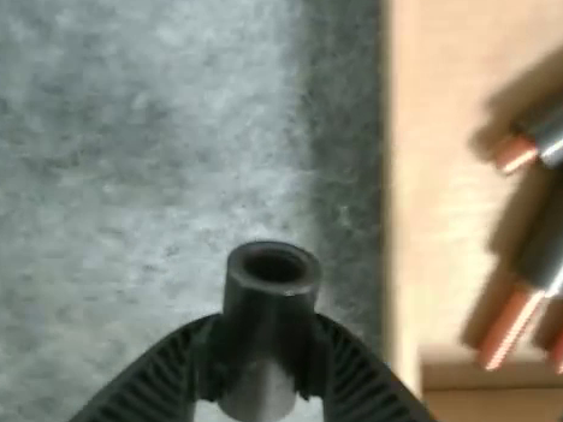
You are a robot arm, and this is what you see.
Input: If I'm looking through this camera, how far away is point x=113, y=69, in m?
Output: 0.17 m
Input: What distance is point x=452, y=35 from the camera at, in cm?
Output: 16 cm
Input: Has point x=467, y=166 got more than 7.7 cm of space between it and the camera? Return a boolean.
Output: true
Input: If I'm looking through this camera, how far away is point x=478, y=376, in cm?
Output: 19 cm
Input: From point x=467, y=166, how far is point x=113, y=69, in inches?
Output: 5 in
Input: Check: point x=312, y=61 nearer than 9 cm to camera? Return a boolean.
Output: false
